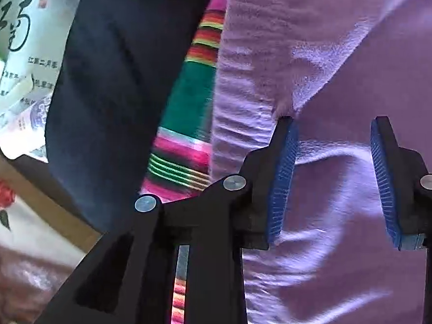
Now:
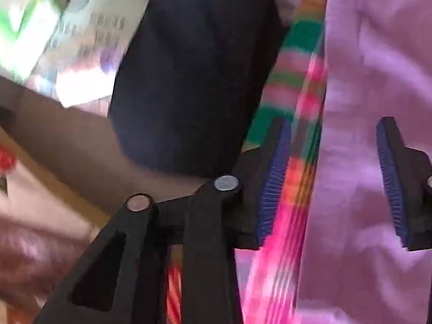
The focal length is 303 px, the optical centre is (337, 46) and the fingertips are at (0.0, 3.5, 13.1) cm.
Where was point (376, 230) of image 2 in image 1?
out of view
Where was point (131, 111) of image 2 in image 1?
[62, 157]
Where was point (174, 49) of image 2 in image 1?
[91, 86]
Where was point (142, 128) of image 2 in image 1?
[74, 172]
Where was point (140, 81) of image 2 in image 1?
[65, 124]
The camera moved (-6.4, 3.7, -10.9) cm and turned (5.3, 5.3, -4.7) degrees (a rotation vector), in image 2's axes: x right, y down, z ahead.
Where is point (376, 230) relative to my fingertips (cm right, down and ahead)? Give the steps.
In image 1: out of view, so can't triangulate
Estimated depth ≈ 17.8 cm
Right of the camera ≈ 2.6 cm
Down from the camera ≈ 12.6 cm
Offset = (right, down, depth) - fingertips = (2.6, 12.6, 17.8) - (0.0, 3.5, 13.1) = (2.6, 9.1, 4.7) cm
Is that point where the fingertips would close? no
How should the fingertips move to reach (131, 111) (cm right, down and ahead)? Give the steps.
In image 1: (62, 157)
Lens distortion: too large to triangulate
Estimated depth ≈ 24.8 cm
Right of the camera ≈ -20.6 cm
Down from the camera ≈ 6.6 cm
Offset = (right, down, depth) - fingertips = (-20.6, 6.6, 24.8) - (0.0, 3.5, 13.1) = (-20.6, 3.1, 11.7) cm
Is that point where the fingertips would close? no
